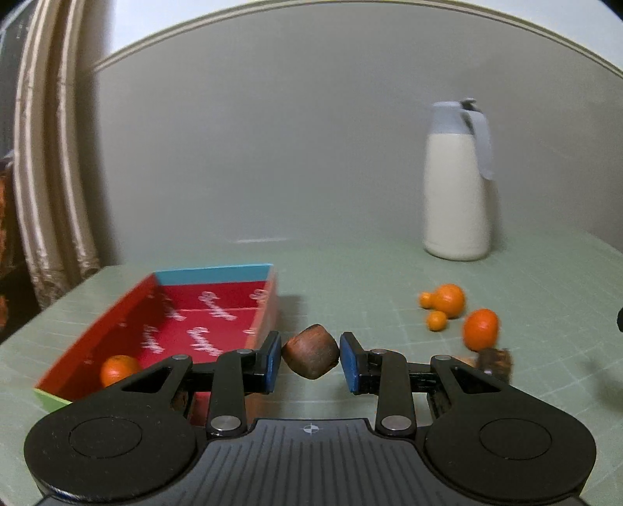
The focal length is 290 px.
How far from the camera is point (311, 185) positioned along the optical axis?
55.6cm

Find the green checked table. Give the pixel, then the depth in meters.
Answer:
(351,272), 0.450 meters

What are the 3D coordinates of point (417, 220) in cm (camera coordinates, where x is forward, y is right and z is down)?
(56.0, 21.5, -9.8)

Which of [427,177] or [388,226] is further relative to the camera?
[388,226]

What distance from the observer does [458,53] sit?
42.4 centimetres

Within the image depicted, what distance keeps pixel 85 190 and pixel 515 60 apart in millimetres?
1089

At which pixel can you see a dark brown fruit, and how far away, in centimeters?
(497, 360), 17.7 centimeters

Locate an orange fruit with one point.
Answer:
[117,369]

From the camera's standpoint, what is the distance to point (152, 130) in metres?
0.533

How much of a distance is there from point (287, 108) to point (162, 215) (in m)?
0.361

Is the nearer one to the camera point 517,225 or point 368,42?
point 368,42

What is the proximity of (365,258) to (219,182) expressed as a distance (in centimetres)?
33.2

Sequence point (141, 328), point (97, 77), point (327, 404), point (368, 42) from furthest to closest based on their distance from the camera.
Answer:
point (97, 77) → point (368, 42) → point (141, 328) → point (327, 404)

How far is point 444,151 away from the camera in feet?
1.315

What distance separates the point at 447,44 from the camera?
1.378 ft

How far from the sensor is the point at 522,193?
1.674 ft

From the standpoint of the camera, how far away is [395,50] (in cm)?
44.2

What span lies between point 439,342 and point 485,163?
0.870 feet

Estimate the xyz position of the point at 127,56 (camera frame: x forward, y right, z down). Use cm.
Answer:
(46.3, -45.0, -52.2)

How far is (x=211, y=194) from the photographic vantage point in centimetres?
57.6

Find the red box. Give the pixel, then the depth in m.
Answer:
[218,308], 0.360 m

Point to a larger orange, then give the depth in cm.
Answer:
(451,300), 28.8 cm
